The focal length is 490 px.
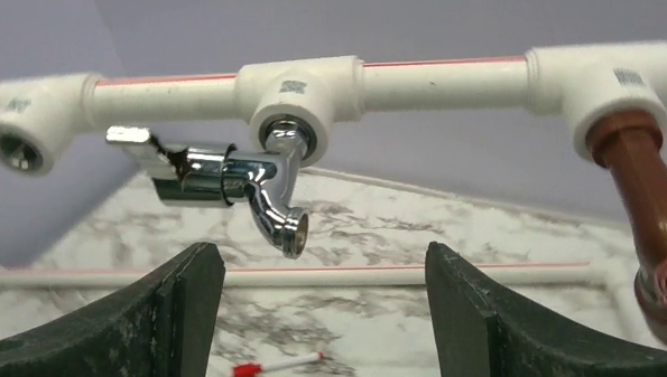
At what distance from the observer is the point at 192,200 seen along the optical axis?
0.657ft

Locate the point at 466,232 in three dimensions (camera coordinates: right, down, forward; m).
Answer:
(0.190, 0.062, 0.689)

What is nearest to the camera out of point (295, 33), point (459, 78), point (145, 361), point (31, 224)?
point (145, 361)

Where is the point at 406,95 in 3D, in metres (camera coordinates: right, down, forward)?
(0.036, -0.046, 0.239)

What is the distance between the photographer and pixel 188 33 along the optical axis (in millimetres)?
795

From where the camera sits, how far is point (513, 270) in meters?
0.62

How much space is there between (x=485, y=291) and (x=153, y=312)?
0.07 meters

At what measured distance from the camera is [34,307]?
0.68 meters

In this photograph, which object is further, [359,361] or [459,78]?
[359,361]

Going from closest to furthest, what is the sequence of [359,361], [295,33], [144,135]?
[144,135] → [359,361] → [295,33]

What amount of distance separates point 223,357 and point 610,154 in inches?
19.74

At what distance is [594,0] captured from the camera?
20.30 inches

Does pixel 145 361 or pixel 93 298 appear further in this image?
pixel 93 298

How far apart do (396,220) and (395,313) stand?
170 millimetres

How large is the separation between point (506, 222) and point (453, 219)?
0.07 metres

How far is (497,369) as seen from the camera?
8.0 centimetres

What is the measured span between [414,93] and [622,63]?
0.304 ft

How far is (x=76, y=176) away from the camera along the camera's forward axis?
34.52 inches

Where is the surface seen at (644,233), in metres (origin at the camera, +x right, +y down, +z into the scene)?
(0.103, 0.015, 0.159)

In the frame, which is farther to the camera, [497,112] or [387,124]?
[387,124]

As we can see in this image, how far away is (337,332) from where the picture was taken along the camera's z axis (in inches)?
23.04

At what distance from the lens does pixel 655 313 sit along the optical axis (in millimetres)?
146

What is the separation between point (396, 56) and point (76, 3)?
0.55 m
